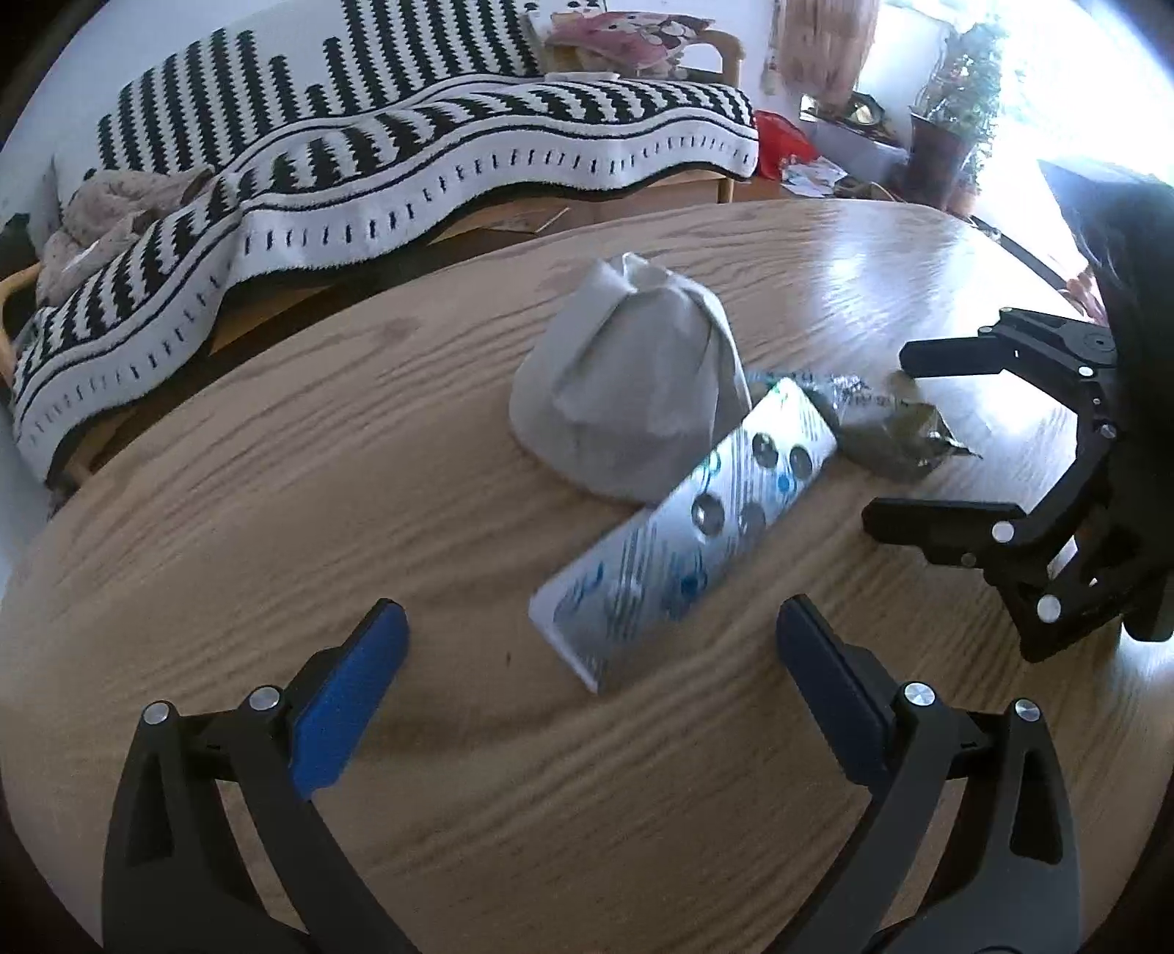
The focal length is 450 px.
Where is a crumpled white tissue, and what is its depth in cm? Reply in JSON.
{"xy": [624, 390], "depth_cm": 11.1}
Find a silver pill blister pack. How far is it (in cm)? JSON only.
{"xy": [683, 529], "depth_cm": 10.2}
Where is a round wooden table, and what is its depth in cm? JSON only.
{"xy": [367, 514], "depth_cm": 13.6}
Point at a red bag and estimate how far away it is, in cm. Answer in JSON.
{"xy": [786, 140], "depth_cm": 156.3}
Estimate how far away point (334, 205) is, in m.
0.47
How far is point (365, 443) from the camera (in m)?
0.15
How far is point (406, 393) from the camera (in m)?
0.17
